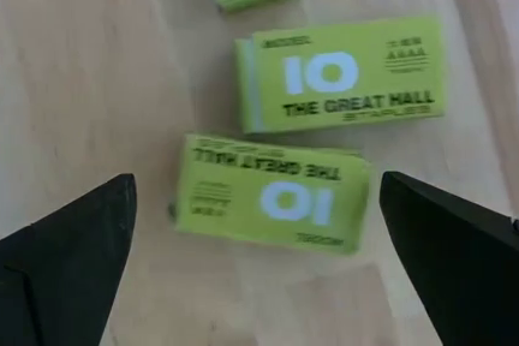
To line up with the small green staple box at pixel (328, 76), the gripper must shift right.
Along the tool axis, the small green staple box at pixel (328, 76) sits beyond the tool tip by 0.8 centimetres.
